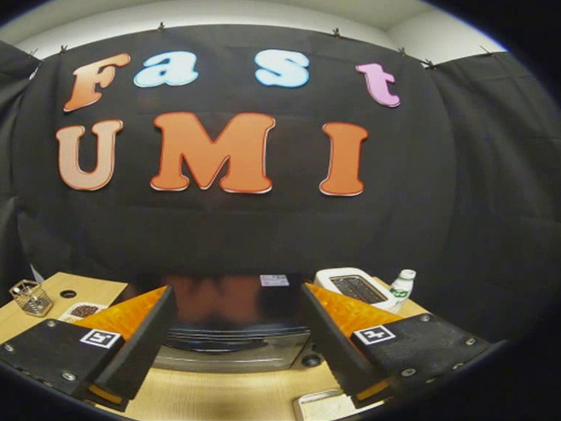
Distance, the toaster oven near (231, 343) to point (416, 320) (cm)? Number only. 27.2
How far does point (159, 71) sit from point (395, 289) (cm)? Number only. 94.9
checking depth order, the toaster oven near (231, 343) or point (43, 163) nearer the camera? toaster oven near (231, 343)
need distance point (228, 215) to point (78, 216)
In cm, please. Number only. 51.4
Has point (242, 251) got more than 50 cm of space between it and the camera? Answer yes or no. Yes.
